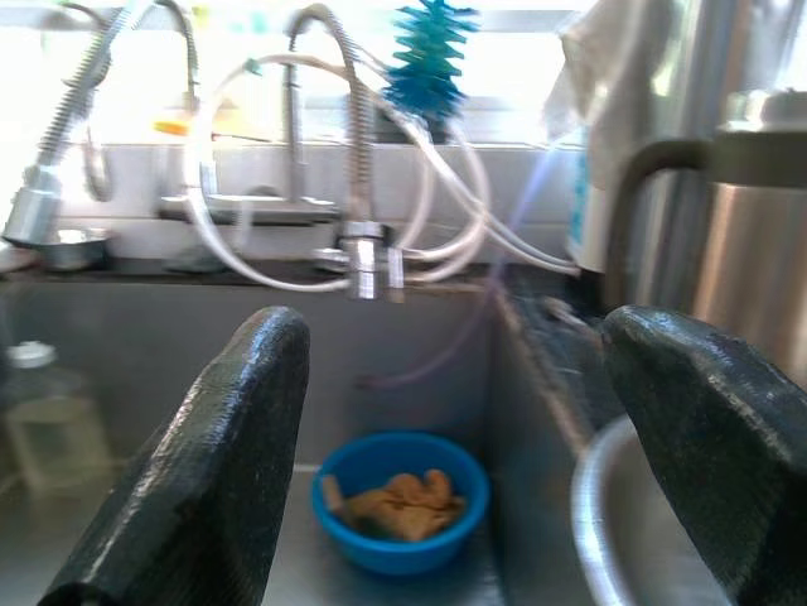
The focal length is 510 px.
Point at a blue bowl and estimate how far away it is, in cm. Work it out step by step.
Pixel: (366, 463)
Endpoints: (352, 559), (442, 438)
Apparent size = √((442 − 352)² + (559 − 438)²) = 151 px
True size ≈ 14.8 cm
Depth = focal length × true size ÷ apparent size = 510 × 14.8 ÷ 151 = 50.0 cm
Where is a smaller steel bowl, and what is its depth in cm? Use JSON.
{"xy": [77, 249], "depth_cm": 51.0}
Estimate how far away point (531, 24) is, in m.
0.500
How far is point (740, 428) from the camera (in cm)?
6.3
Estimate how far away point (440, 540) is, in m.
0.418
